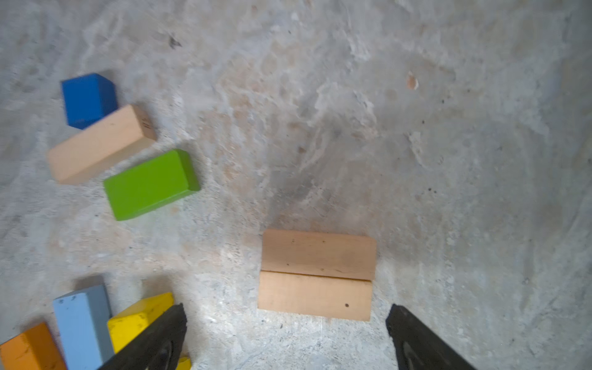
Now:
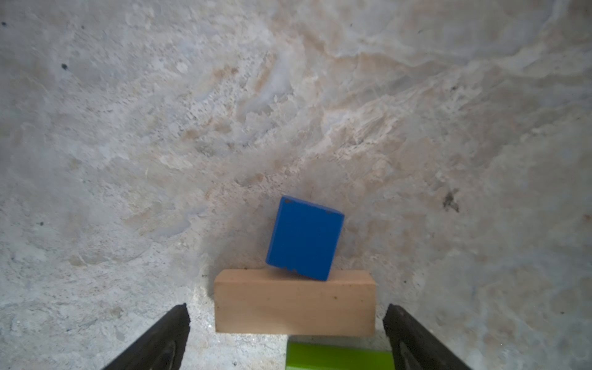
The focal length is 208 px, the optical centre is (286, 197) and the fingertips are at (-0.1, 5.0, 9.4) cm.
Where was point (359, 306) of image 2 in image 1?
[127, 122]
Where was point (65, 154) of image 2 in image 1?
out of view
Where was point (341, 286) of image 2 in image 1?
[113, 116]
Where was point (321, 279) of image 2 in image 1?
[100, 117]
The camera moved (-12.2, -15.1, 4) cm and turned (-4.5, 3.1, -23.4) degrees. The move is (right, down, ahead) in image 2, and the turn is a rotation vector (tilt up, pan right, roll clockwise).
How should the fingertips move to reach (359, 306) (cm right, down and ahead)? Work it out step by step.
Same point in image 1: (127, 122)
Lens distortion: small
Corrected for the turn = (127, 122) rotated by (4.5, -3.1, 23.4) degrees = (152, 35)
Disparity in y = 35 - 306 = -271 px
Pixels from centre = 35 - 197 = -162 px
Depth = (focal length × move down - pixels from centre × move ahead) / disparity = (208 × (-15.1) - (-162) × 4) / (-271) = (-3140.8 - (-648)) / (-271) = -2492.8 / (-271) = 9.2 cm
Right of the camera ≈ 3.3 cm
Down from the camera ≈ 4.5 cm
From the fingertips = (right, down, depth) - fingertips = (3.3, 4.5, 9.2) - (-0.1, 5.0, 9.4) = (3.4, -0.5, -0.2) cm
Would closing now pinch that exact spot? maybe
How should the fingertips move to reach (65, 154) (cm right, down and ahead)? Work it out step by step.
Same point in image 1: out of view, so can't triangulate
Estimated depth ≈ 11.2 cm
Right of the camera = (x - centre x) × depth / focal length = (65 - 286) × 11.2 / 208 = -11.9 cm
Down from the camera = (y - centre y) × depth / focal length = (154 - 197) × 11.2 / 208 = -2.3 cm
From the fingertips = (right, down, depth) - fingertips = (-11.9, -2.3, 11.2) - (-0.1, 5.0, 9.4) = (-11.8, -7.3, 1.8) cm
Would closing now pinch that exact spot? no
